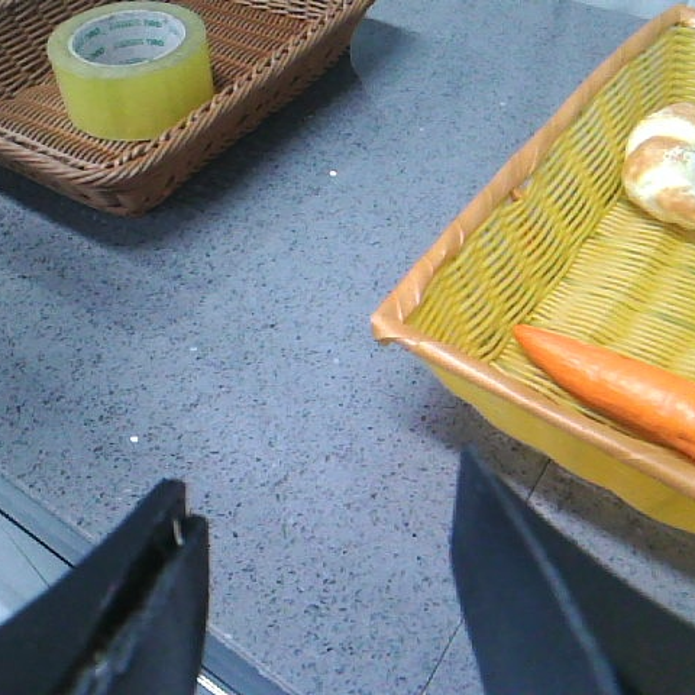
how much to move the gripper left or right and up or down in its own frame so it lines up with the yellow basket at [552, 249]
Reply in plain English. The sideways and vertical offset from the gripper's axis to the yellow basket at [552, 249] is 133 mm right and 29 mm down.
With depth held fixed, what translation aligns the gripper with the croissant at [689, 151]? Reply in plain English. In its own frame, the gripper should go toward the croissant at [689, 151] by 215 mm right and 22 mm up.
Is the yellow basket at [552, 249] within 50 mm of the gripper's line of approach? no
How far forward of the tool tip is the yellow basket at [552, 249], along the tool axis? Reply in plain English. Projected onto the approach axis, the distance from the fingertips to the yellow basket at [552, 249] comes to 302 mm.
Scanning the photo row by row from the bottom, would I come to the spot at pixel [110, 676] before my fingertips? Yes.
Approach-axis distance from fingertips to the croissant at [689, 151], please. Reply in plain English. The along-axis distance from the fingertips to the croissant at [689, 151] works out to 333 mm.
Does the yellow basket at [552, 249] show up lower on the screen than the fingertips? No.
